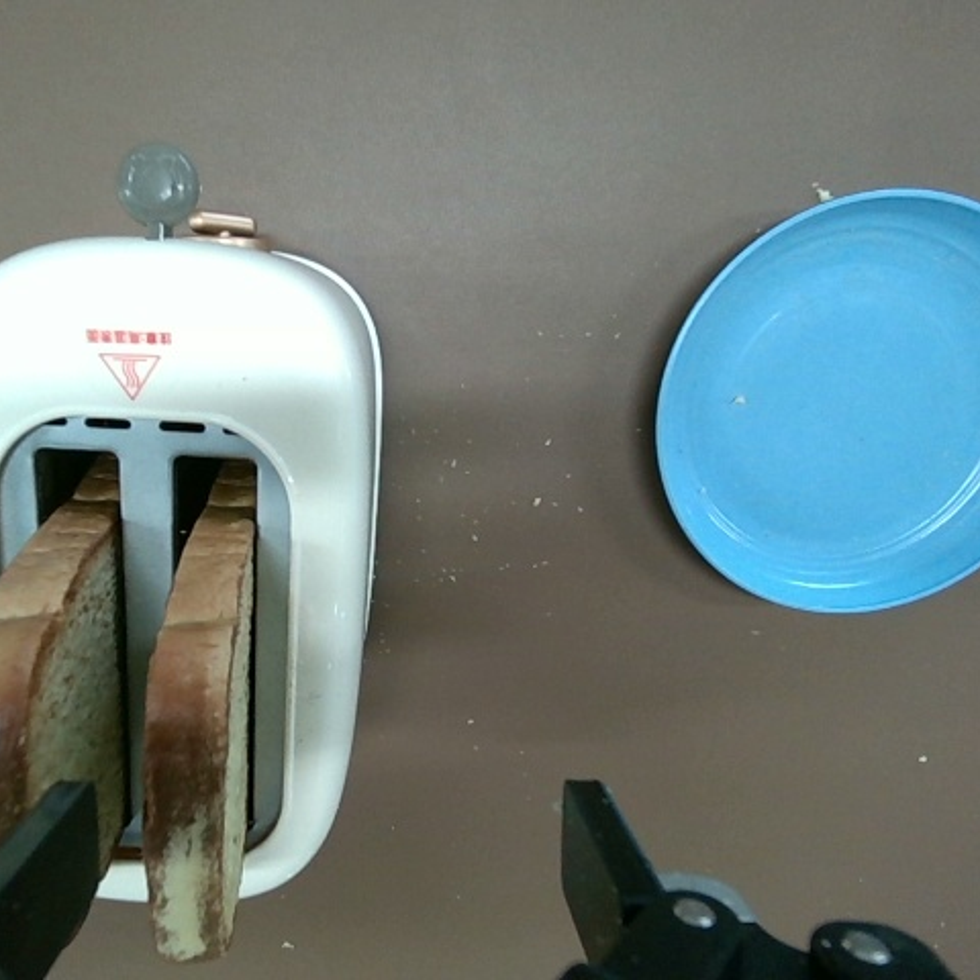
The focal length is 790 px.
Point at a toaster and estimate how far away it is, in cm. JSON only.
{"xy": [164, 352], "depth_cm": 22.2}
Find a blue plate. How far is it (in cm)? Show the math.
Position in the image: (846, 403)
Opposite edges: (843, 199), (843, 611)
Size in the image = 611 - 199 = 412 px
Physical size ≈ 19.6 cm
Depth = focal length · physical size / size in the image = 790 · 19.6 / 412 = 37.6 cm
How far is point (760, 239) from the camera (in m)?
0.344
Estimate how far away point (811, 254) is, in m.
0.358
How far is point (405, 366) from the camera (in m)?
0.384
